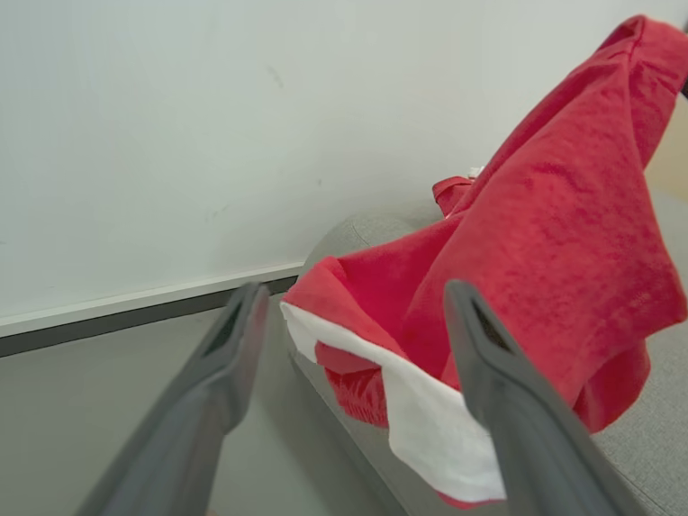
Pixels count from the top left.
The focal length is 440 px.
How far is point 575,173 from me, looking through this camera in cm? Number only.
15.6
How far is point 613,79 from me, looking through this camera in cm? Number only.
15.3
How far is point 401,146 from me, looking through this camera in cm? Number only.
90.8
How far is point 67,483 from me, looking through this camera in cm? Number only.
53.1
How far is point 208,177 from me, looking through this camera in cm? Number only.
68.2
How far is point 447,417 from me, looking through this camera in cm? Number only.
13.6
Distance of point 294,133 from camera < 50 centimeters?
No.
